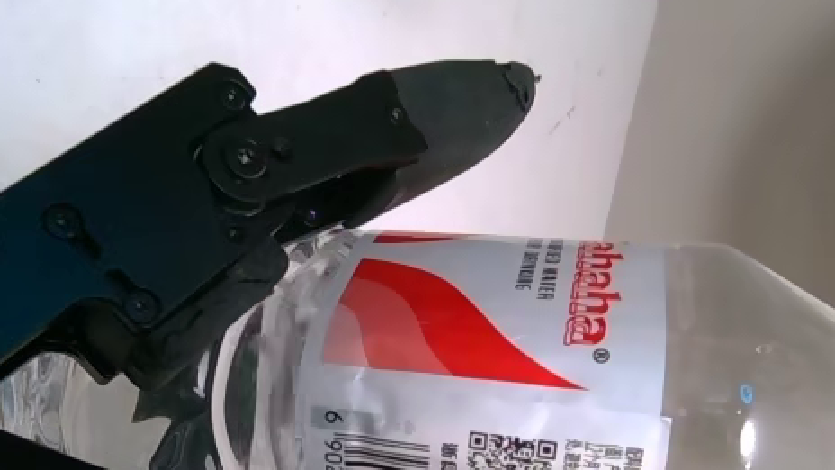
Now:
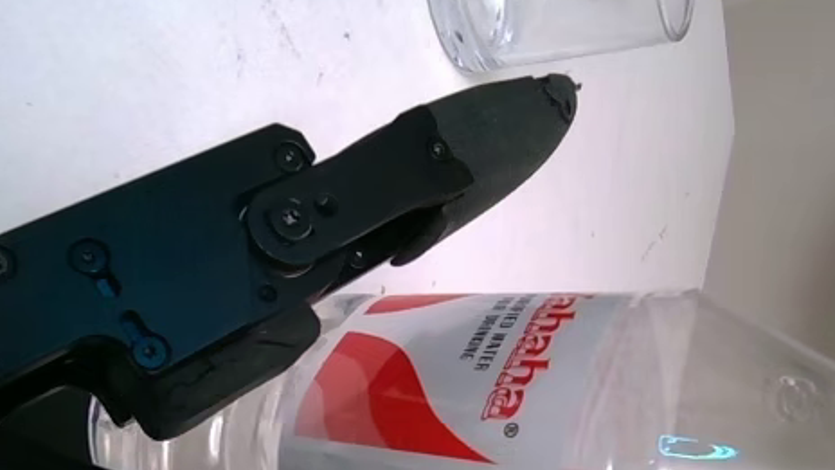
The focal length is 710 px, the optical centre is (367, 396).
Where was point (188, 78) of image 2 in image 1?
out of view
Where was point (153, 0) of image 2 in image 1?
out of view
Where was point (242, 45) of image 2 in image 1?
out of view
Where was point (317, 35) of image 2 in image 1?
out of view
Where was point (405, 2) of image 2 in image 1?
out of view
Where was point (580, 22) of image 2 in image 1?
out of view
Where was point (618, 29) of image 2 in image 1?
out of view
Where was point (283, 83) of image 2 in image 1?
out of view
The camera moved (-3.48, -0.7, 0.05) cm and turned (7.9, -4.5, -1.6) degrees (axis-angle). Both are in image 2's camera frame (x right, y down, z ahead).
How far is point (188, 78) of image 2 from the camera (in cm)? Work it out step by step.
Same point in image 1: out of view, so can't triangulate
Depth ≈ 17.2 cm
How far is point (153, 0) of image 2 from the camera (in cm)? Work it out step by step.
Same point in image 1: out of view, so can't triangulate
Depth ≈ 16.2 cm
